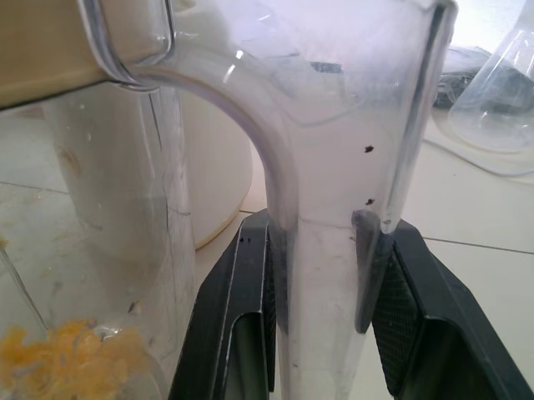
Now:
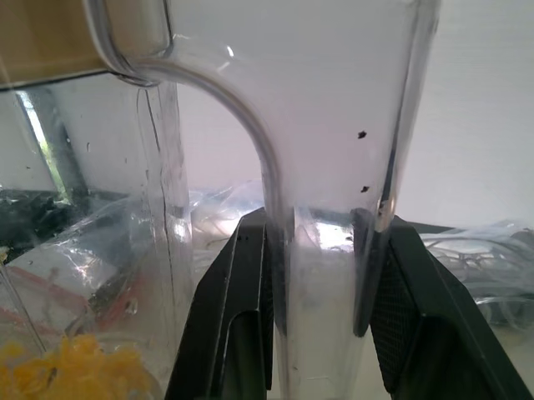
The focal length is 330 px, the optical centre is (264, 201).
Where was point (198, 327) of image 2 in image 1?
on the gripper
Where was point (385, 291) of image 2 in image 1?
on the gripper
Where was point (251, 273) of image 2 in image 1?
on the gripper
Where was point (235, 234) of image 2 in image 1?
on the gripper
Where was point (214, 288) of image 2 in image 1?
on the gripper
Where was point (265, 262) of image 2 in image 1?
on the gripper
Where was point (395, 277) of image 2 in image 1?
on the gripper
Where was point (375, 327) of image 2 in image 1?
on the gripper
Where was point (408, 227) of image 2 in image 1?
on the gripper
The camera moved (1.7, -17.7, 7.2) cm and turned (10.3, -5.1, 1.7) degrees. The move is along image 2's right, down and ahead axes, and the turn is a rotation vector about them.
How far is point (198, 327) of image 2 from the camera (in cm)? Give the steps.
Match in image 1: it moves with the camera, so can't triangulate
Depth ≈ 5.9 cm
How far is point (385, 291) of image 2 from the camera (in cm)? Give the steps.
Match in image 1: it moves with the camera, so can't triangulate
Depth ≈ 7.0 cm
